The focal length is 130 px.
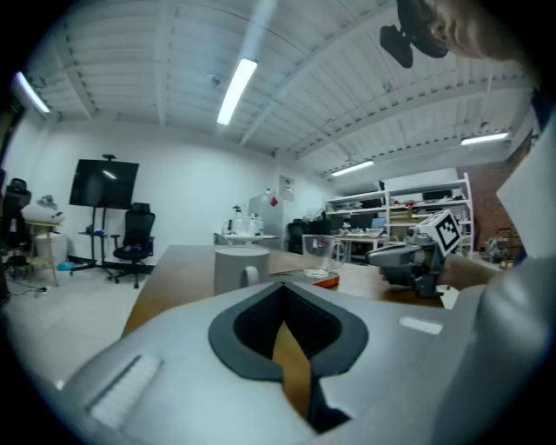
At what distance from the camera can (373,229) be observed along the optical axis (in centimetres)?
242.5

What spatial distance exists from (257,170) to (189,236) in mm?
2027

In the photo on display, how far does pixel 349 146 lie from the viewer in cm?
274.9

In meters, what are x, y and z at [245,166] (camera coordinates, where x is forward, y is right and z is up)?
(2.770, -0.768, 1.242)

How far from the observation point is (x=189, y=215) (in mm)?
2103

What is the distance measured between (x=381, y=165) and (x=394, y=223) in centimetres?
198.7

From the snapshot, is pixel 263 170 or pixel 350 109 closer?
pixel 350 109

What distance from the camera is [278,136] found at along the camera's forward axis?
267.6 cm

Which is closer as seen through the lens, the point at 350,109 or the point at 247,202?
the point at 350,109

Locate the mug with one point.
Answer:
(241, 270)

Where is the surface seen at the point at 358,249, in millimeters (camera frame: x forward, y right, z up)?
(3143, 2091, -730)

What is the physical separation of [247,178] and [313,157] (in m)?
2.012

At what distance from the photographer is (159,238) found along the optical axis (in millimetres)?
1773

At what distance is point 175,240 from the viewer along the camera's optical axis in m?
1.935

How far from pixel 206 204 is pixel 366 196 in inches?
163.91

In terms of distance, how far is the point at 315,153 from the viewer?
3.239 metres

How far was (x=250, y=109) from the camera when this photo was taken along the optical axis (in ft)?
6.247
